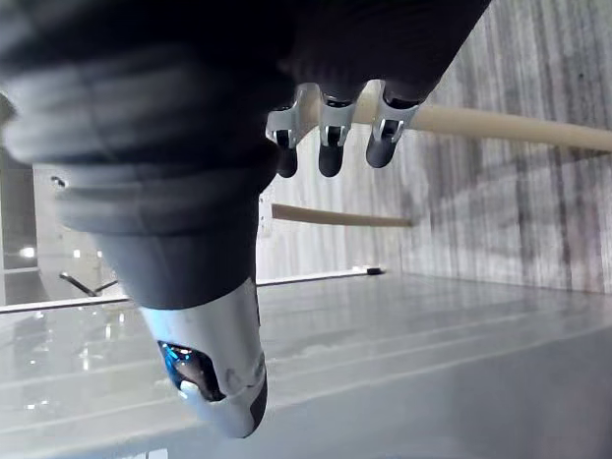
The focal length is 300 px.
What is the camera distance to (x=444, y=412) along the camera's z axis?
20.2 centimetres

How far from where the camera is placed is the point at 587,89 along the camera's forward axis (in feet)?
1.303

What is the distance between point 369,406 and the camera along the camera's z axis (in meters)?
0.189

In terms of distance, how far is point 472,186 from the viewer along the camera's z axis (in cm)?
56.9

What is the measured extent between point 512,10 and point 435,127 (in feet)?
1.214

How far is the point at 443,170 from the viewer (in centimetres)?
63.9

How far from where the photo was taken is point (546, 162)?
1.474 feet

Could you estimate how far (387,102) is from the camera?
13.6 centimetres

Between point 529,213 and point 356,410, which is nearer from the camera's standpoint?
point 356,410

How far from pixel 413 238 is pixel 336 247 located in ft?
1.495

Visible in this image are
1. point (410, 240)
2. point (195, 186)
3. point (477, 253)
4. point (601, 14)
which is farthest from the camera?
point (410, 240)

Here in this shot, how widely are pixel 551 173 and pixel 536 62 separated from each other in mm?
170

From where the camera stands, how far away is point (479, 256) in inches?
21.96

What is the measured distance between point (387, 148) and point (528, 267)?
0.446 m

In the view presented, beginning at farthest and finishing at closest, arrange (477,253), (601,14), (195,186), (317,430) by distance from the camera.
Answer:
(477,253)
(601,14)
(317,430)
(195,186)

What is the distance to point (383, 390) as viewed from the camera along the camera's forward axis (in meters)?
0.194

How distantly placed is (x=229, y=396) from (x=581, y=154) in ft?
1.765

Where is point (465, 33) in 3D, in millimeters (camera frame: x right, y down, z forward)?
(35, -43, 68)

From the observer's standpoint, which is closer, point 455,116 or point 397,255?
point 455,116

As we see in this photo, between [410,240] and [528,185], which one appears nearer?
[528,185]

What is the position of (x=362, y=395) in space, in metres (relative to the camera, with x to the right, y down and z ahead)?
(0.037, 0.109, 0.189)

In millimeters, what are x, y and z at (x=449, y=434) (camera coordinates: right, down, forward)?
(100, 144, 201)

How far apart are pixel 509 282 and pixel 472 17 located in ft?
1.823
